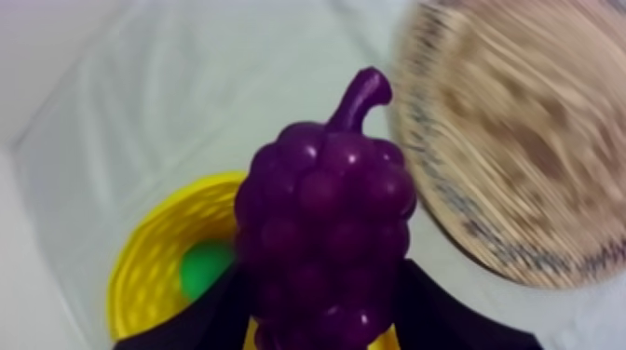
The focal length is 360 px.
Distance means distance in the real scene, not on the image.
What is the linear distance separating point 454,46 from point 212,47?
0.835 ft

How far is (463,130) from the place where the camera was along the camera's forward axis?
297 mm

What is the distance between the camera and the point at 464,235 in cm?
29.2

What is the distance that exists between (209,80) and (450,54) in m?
0.25

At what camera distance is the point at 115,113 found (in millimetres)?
414

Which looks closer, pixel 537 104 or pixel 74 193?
pixel 537 104

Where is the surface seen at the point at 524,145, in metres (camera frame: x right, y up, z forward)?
(0.190, 0.029, 0.283)

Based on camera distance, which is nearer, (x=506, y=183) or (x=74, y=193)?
(x=506, y=183)

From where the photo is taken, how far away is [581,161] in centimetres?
26.6

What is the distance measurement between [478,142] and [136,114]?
382 mm

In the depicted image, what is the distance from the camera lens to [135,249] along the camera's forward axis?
10.34 inches

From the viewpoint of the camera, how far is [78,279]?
0.43m

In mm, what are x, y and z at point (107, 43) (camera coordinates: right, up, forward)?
(-292, 192, 427)

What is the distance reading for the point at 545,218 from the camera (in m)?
0.27

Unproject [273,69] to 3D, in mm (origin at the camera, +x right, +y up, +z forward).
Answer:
(-40, 110, 352)

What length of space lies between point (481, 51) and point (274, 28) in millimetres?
209

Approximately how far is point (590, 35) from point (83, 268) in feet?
2.25

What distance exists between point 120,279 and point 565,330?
40.9 cm

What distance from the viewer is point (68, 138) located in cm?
44.3

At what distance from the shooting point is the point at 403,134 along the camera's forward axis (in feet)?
1.02
